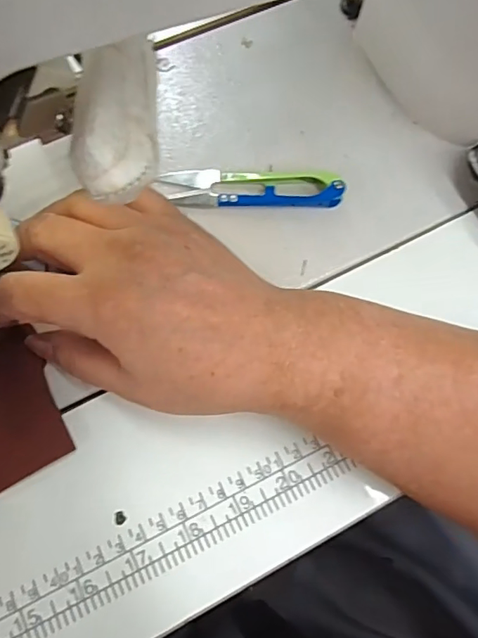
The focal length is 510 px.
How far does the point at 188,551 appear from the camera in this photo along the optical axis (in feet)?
0.752

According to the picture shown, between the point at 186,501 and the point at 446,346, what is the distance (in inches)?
5.25

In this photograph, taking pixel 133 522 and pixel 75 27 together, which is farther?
pixel 133 522

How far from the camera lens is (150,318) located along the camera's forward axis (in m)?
0.205

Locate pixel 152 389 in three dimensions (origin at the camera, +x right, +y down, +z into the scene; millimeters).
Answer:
(-35, 29, 211)

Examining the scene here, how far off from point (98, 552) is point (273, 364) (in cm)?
11.6

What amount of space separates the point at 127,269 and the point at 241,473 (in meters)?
0.107

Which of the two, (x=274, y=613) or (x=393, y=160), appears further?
(x=274, y=613)

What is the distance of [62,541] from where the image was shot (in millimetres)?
228

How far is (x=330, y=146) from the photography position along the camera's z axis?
0.294 m

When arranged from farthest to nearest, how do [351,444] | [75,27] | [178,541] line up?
1. [178,541]
2. [351,444]
3. [75,27]

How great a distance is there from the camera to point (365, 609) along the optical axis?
14.82 inches

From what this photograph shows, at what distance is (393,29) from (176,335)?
0.706 feet

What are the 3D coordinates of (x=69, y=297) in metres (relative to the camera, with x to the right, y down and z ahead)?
(-0.069, -0.009, 0.206)

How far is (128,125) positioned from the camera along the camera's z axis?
0.157 metres

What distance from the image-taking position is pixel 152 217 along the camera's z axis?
0.233 meters

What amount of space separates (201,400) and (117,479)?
0.063 metres

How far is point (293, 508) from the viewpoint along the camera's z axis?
9.29 inches

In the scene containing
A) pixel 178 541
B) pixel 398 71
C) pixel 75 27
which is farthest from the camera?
pixel 398 71

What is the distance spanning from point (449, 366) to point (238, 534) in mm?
118

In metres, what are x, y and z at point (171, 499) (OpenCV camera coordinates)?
(-0.031, 0.082, 0.235)

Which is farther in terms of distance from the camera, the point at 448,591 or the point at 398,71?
the point at 448,591

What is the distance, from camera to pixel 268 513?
23.5cm
